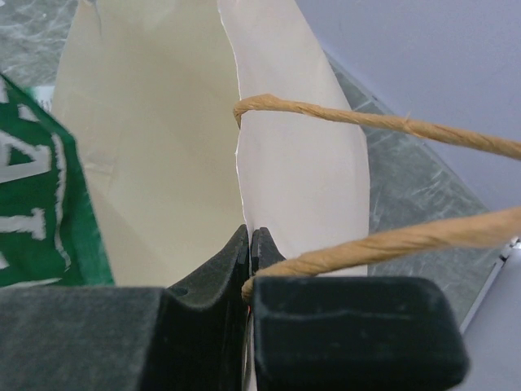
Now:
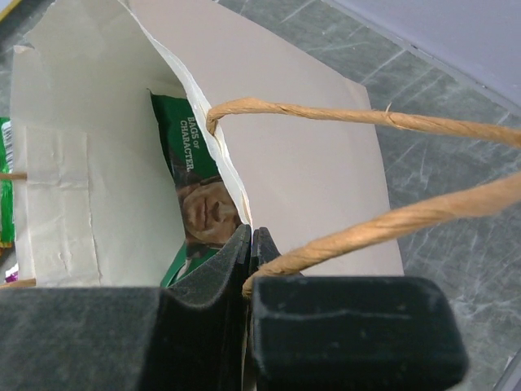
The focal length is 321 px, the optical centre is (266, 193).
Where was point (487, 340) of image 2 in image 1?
hidden
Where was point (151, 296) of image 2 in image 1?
on the gripper
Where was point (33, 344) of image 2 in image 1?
on the gripper
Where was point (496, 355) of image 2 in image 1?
hidden
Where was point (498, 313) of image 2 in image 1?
hidden
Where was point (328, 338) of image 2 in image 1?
on the gripper
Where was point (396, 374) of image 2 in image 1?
on the gripper
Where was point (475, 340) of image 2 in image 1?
hidden
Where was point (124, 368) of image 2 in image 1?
on the gripper
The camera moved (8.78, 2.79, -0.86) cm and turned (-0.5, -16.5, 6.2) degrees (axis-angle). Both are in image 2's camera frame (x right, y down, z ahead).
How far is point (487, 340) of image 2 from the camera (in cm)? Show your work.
Same point in image 1: hidden, so can't triangulate
Depth ≈ 39.0 cm
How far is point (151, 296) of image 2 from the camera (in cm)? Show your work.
Same point in image 1: it moves with the camera, so can't triangulate
Depth ≈ 3.4 cm
